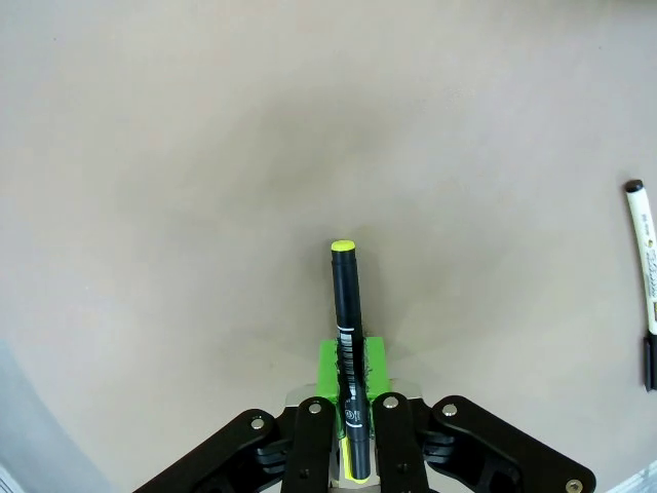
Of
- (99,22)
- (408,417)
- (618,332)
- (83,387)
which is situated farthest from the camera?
(83,387)

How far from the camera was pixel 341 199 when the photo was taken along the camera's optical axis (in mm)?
149

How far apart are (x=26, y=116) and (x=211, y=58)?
0.397 feet

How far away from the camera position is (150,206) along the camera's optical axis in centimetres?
15.8

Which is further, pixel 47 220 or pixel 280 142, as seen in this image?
pixel 47 220

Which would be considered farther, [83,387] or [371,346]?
[83,387]

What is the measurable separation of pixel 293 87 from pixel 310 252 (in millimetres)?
68

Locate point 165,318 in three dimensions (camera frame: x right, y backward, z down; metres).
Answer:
(-0.081, -0.174, 0.035)

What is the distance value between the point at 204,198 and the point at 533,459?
0.152m

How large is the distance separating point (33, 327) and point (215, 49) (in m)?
0.209

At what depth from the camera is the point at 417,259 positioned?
0.504 ft

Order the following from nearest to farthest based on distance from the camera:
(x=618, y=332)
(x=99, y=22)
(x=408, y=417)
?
1. (x=408, y=417)
2. (x=99, y=22)
3. (x=618, y=332)

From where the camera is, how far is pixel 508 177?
0.140 metres

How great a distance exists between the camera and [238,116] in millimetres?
143

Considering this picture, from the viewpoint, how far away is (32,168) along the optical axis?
15.8 cm

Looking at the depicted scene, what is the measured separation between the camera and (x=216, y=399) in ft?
0.610

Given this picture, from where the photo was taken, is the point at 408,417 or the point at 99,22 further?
the point at 99,22

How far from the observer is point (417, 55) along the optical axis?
129 millimetres

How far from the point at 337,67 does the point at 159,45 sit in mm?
80

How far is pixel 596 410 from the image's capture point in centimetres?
16.9

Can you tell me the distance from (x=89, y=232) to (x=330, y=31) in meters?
0.149

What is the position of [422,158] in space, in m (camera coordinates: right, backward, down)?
(0.038, -0.141, -0.036)

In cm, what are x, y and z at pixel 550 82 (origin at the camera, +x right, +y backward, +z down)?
(9.4, -12.6, -7.0)
